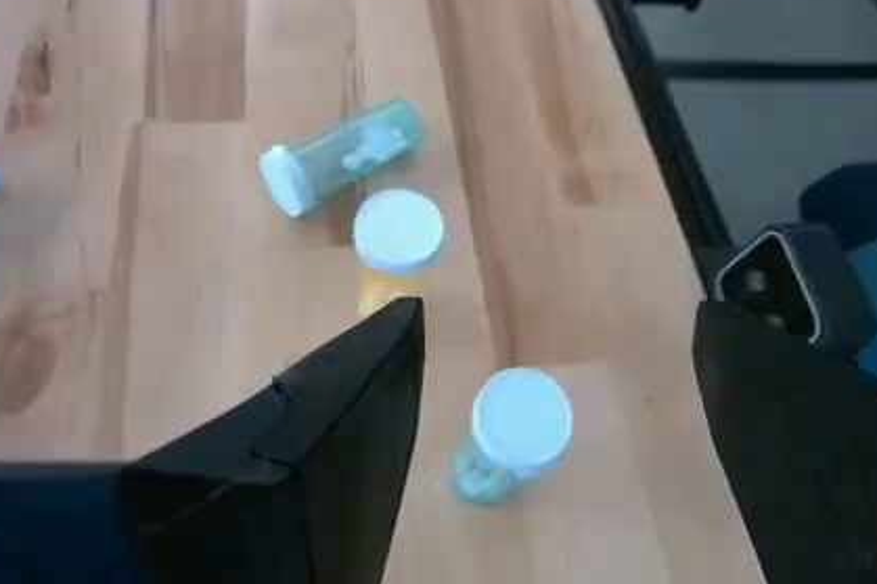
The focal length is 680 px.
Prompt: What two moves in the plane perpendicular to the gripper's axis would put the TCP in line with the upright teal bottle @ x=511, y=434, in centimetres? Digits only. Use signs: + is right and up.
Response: [-1.0, -5.7]

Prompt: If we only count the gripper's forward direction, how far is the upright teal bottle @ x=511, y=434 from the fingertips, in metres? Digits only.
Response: 0.048

